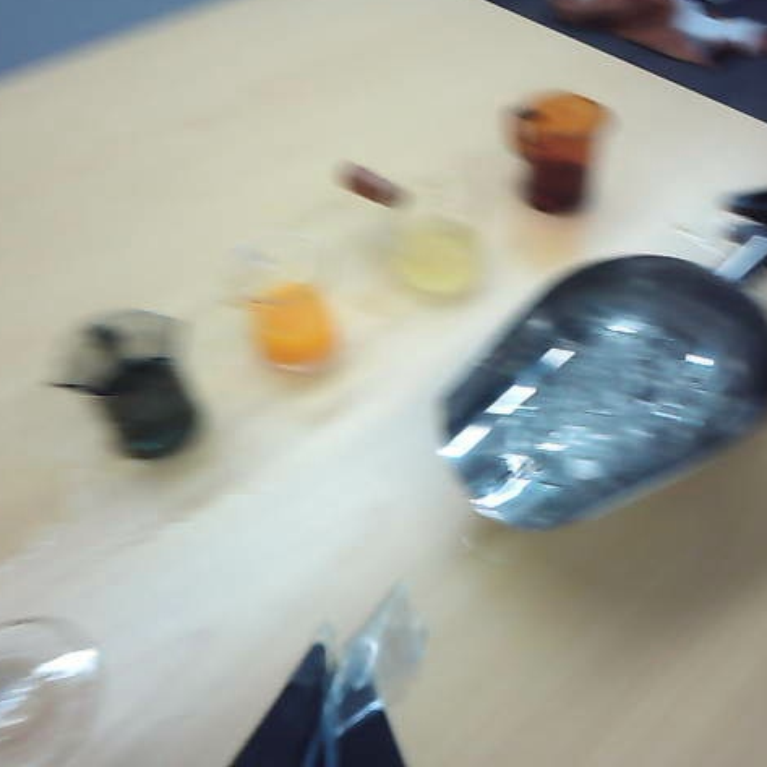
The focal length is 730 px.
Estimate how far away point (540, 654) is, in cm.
32.7
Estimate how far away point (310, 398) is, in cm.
42.8
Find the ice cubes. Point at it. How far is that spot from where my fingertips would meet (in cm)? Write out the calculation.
Where the fingertips would meet: pixel (332, 674), depth ≈ 9.5 cm
Ice cubes: pixel (604, 393), depth ≈ 34.1 cm
Ahead = object depth − fingertip depth = 34.1 − 9.5 = 24.6 cm
Right of the fingertips ≈ 10.2 cm
Down from the fingertips ≈ -3.2 cm
Distance = √(ahead² + right² + down²) = √(24.6² + 10.2² + (-3.2)²) = 26.8 cm
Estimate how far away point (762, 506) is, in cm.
37.1
